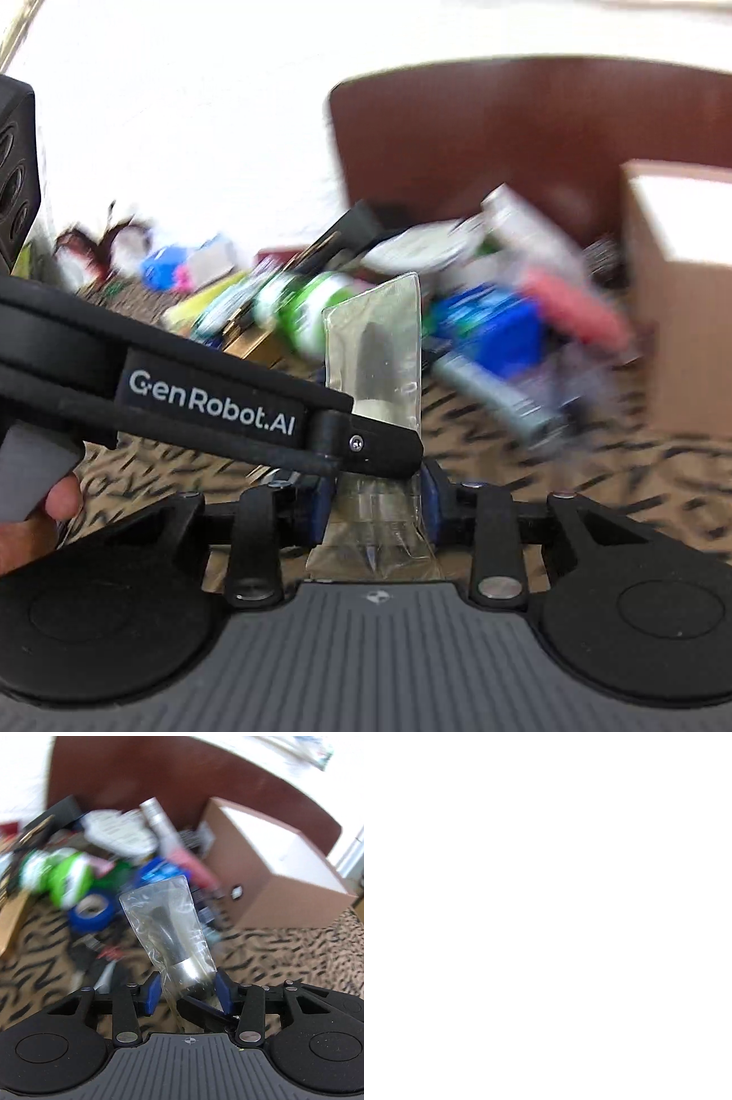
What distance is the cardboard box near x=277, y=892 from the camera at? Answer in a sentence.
The depth at the cardboard box near x=277, y=892 is 27.2 centimeters.
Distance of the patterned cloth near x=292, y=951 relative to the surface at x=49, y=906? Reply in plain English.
Straight-line distance, the surface at x=49, y=906 to the patterned cloth near x=292, y=951: 39.3 centimeters.
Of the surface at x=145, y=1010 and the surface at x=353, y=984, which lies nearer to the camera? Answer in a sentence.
Comparing the surface at x=145, y=1010 with the surface at x=353, y=984, the nearer to the camera is the surface at x=145, y=1010.
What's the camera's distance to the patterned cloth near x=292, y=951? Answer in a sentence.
The patterned cloth near x=292, y=951 appears at a camera distance of 33.4 centimeters.
